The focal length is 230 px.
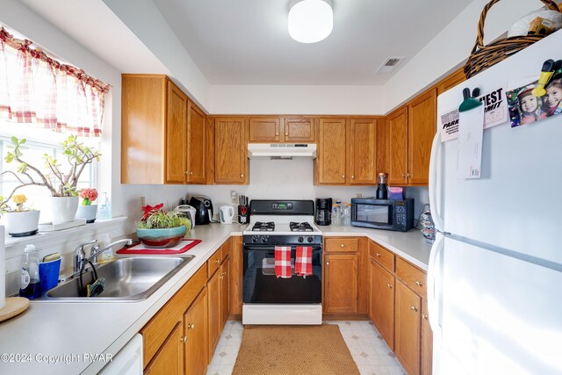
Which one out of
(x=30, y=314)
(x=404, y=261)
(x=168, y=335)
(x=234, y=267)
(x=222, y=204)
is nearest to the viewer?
(x=30, y=314)

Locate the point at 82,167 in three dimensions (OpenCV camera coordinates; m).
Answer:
(-1.15, -0.12, 1.33)

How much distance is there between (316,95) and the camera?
8.66ft

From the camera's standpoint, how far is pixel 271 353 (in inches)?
75.0

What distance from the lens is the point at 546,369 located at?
59cm

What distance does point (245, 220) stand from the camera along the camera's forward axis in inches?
108

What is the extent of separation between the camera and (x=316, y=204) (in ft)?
9.00

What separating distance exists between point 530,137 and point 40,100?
6.81 ft

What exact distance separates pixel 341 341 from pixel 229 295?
3.70 feet

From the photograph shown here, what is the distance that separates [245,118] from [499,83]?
2.26 m

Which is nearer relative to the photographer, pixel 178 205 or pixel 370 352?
pixel 370 352

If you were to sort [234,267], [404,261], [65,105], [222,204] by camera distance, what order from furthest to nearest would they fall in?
1. [222,204]
2. [234,267]
3. [404,261]
4. [65,105]

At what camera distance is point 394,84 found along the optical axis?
238 centimetres

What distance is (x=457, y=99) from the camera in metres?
0.93

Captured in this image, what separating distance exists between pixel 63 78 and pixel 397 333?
2.78m

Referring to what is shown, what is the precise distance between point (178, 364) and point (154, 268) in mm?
565

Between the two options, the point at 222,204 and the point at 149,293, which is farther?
the point at 222,204

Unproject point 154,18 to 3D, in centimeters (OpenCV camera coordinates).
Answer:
(-81, -107, 145)

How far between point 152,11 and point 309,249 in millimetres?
2161

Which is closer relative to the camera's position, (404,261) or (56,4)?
(56,4)

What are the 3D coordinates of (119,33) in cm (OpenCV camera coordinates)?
(-88, -84, 125)

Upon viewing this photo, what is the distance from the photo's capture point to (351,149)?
8.66ft

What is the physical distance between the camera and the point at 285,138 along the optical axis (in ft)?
8.66
